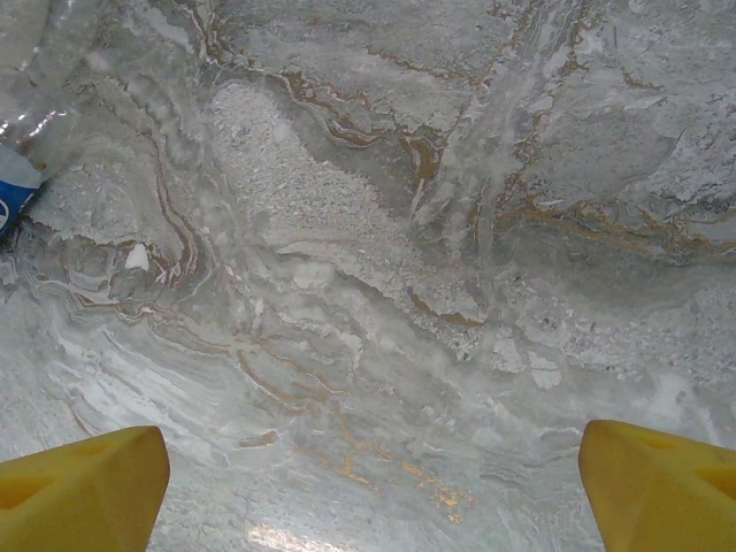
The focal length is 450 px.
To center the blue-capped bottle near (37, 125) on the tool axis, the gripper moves two hundred sixty-four millimetres to the left and thirty millimetres up.
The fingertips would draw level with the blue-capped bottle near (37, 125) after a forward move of three hundred three millimetres.
